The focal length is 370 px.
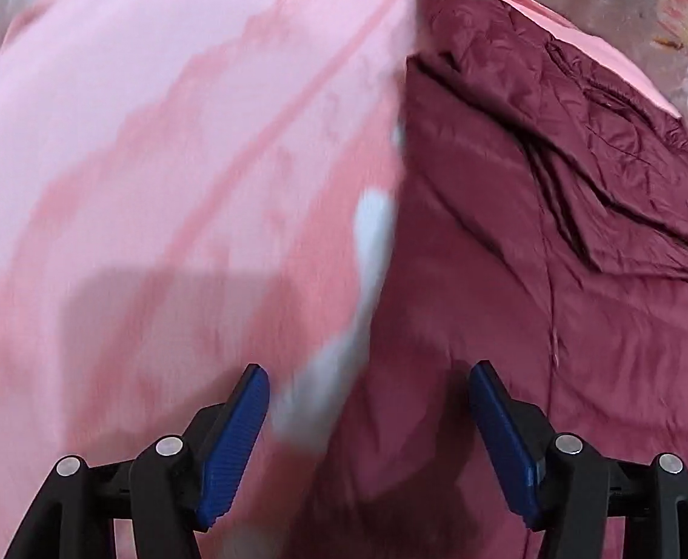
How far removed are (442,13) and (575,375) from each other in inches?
10.98

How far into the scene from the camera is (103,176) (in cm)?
13.7

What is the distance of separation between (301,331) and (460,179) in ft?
0.339

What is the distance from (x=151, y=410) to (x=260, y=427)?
37 mm

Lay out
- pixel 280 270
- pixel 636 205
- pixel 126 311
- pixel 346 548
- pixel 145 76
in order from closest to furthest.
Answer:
pixel 346 548
pixel 126 311
pixel 280 270
pixel 145 76
pixel 636 205

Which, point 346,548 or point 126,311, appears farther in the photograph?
point 126,311

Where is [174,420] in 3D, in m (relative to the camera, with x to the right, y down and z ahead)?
(-0.054, 0.044, 0.104)

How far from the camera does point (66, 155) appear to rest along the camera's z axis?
0.447 ft

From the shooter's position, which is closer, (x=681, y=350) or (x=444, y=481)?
(x=444, y=481)

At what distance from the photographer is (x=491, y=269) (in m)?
0.147

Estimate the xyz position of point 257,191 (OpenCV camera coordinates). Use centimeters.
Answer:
(-3.6, -3.6, 15.1)

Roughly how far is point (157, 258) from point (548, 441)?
0.447 feet

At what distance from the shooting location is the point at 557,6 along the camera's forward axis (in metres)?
0.385

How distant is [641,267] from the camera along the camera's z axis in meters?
0.168

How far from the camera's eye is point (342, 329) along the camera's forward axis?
132mm

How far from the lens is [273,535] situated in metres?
0.095

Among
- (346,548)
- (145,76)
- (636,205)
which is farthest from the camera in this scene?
(636,205)

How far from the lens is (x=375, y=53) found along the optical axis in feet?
0.732

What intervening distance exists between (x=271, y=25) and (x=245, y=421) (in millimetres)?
232

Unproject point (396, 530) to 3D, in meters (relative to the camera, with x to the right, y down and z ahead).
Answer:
(0.015, 0.078, 0.098)

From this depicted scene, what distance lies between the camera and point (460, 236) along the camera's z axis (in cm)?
15.3

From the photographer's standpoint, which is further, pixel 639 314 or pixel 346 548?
pixel 639 314

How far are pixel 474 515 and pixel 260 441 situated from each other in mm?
74
